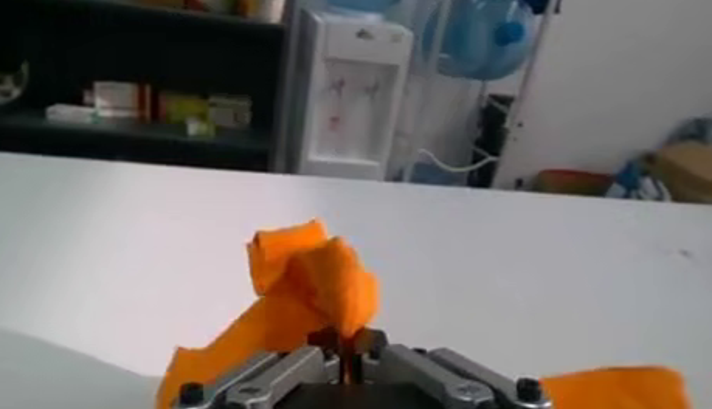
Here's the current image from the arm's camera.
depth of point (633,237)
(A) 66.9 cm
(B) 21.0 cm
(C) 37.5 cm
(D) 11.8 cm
(A)
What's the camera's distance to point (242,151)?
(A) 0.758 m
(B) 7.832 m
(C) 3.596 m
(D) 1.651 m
(D)
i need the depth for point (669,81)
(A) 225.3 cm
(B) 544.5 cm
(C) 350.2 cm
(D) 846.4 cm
(A)
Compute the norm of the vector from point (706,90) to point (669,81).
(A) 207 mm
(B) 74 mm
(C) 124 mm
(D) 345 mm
(A)
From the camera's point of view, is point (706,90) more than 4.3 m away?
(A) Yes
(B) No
(B)
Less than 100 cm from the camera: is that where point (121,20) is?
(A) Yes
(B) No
(B)
